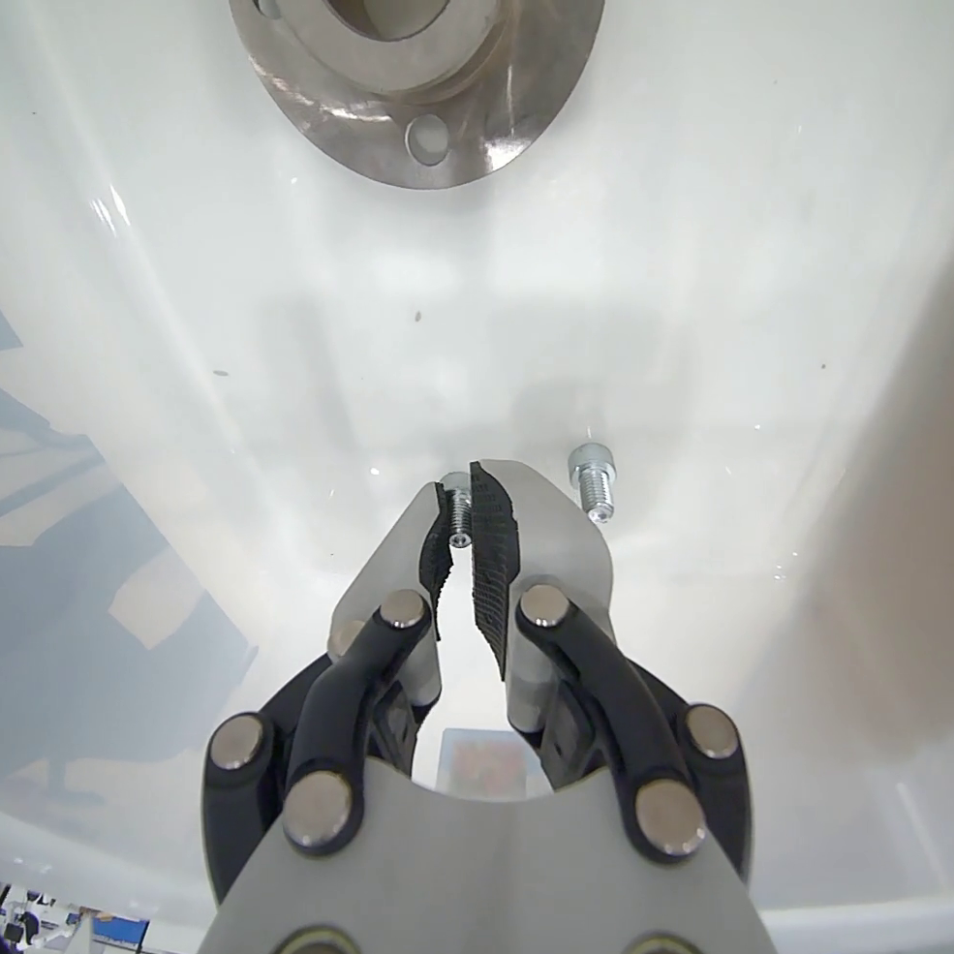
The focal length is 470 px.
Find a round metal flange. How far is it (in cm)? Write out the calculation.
Position in the image: (525, 105)
Edge pixels: (269, 94), (569, 94)
Span in the image = 569 - 269 = 300 px
Actual span ≈ 4.9 cm
Depth = focal length × actual span / span in the image = 470 × 4.9 / 300 = 7.7 cm
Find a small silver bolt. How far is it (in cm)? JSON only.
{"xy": [453, 482], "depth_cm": 13.5}
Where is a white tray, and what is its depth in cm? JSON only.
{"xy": [724, 289], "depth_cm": 9.5}
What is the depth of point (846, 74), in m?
0.070
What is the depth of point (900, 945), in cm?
9.0
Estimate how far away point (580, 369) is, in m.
0.111
